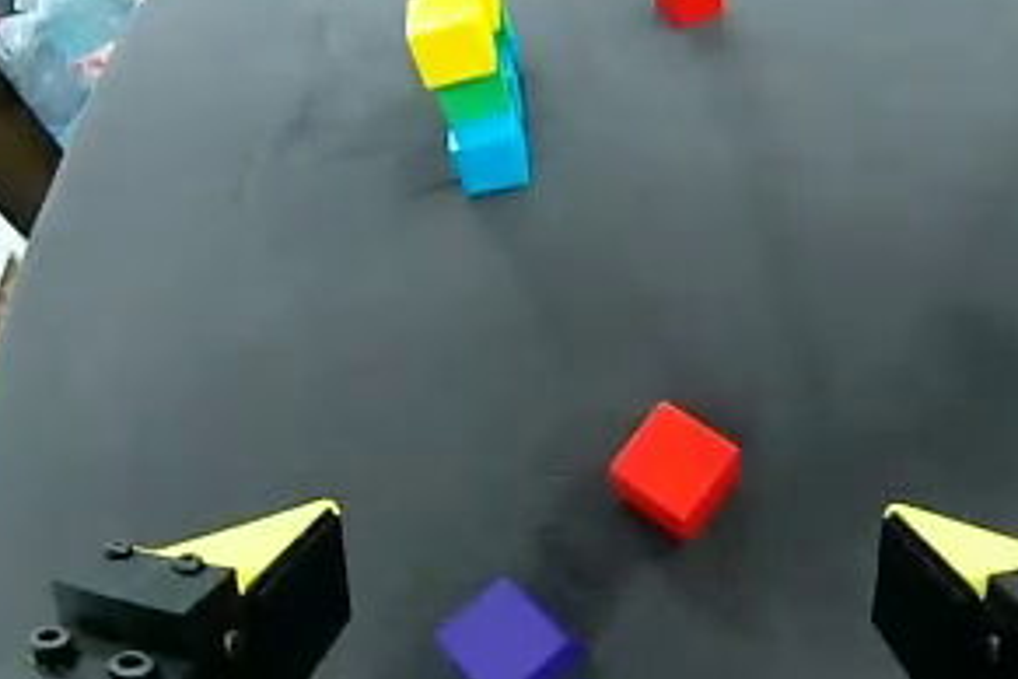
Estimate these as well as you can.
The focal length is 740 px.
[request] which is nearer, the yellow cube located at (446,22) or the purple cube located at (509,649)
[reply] purple cube
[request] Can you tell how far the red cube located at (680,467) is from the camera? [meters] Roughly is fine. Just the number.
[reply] 0.22
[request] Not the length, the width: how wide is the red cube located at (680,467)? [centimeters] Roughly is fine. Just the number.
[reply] 3
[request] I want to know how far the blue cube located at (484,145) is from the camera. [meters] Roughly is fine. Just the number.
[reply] 0.32
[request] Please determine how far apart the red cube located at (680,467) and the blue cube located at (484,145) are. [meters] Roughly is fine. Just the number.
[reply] 0.17
